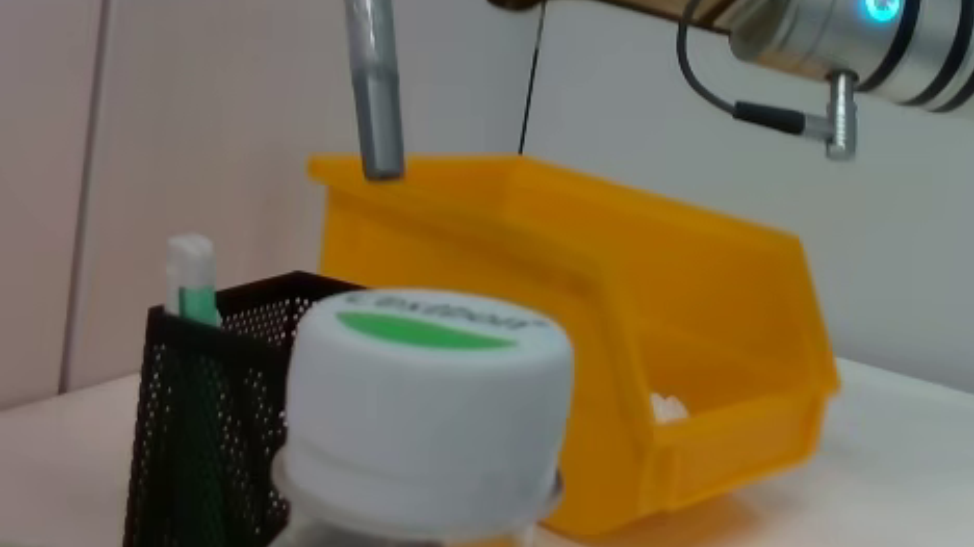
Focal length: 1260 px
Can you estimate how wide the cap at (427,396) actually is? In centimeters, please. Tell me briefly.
Just about 2.9 centimeters.
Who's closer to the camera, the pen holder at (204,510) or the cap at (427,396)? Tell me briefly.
That would be the cap.
